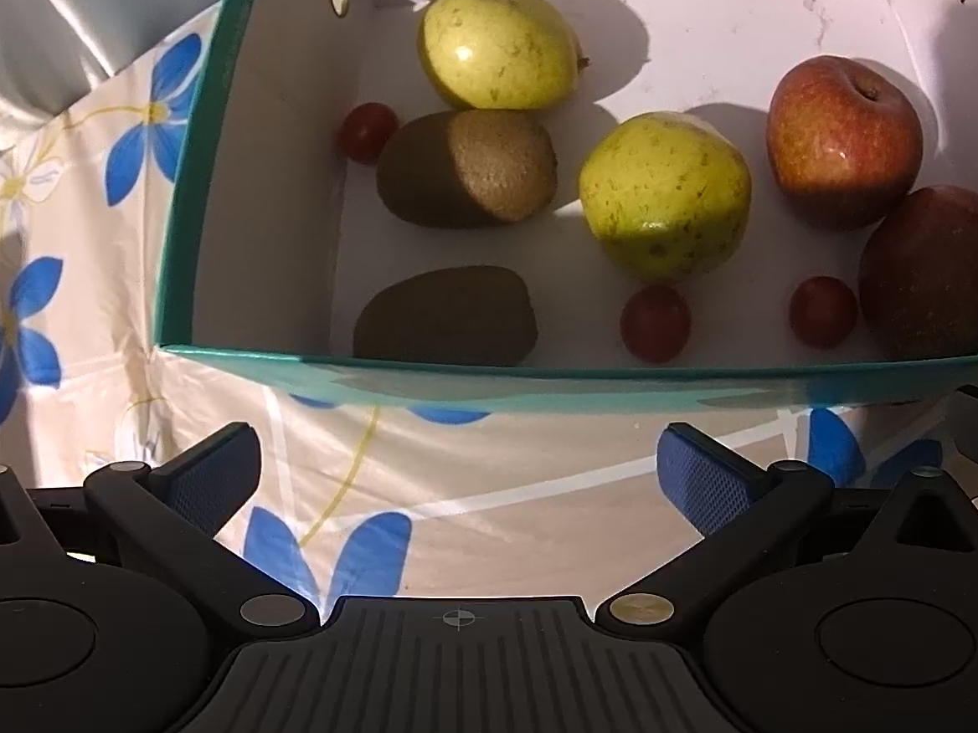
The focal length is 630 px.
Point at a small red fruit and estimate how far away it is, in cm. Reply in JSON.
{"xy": [656, 319], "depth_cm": 21.2}
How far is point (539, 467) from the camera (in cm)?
22.4
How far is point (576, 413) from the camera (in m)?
0.227
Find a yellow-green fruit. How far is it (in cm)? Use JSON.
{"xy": [666, 191], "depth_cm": 18.5}
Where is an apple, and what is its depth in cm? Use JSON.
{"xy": [842, 130], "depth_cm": 18.0}
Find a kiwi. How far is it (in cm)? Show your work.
Location: (456, 168)
Endpoints: (377, 169), (556, 169)
Size in pixels = 556 - 377 = 179 px
Real size: about 6.9 cm
Distance = focal length * real size / size in pixels = 630 * 6.9 / 179 = 24.3 cm
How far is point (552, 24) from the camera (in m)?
0.224
